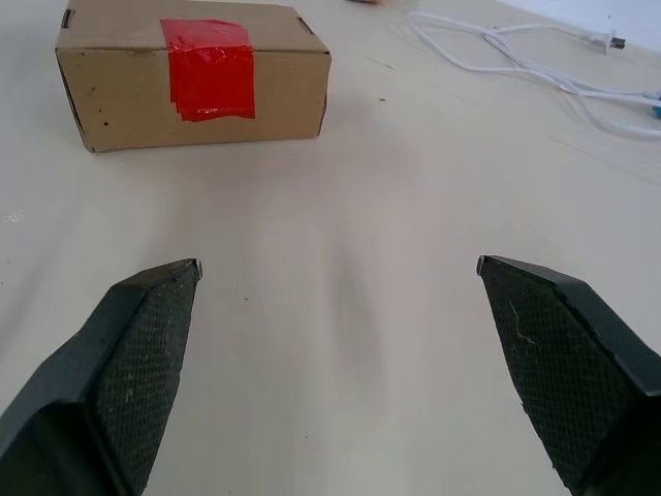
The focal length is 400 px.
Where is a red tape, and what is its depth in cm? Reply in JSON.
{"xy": [210, 52], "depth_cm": 21.3}
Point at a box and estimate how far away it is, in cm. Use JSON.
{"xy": [238, 72], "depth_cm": 22.5}
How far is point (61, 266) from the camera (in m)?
0.175
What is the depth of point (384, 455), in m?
0.142
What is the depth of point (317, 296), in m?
0.189
